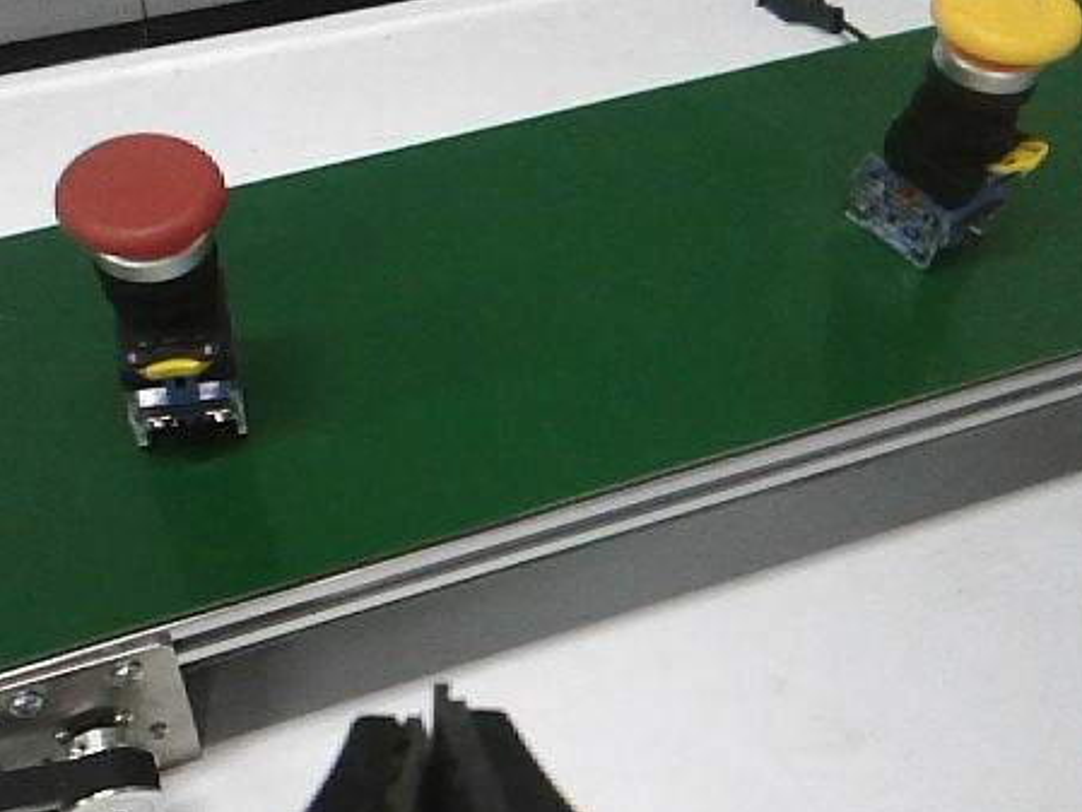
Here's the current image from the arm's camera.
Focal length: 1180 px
Input: If the image is given a quarter turn counterclockwise, would the red button @ 140,198 end up below or above the yellow button @ 996,37?
Output: below
Input: In this frame rotated by 180 degrees, is the red button @ 140,198 to the left or right of the yellow button @ 996,37?
Output: right
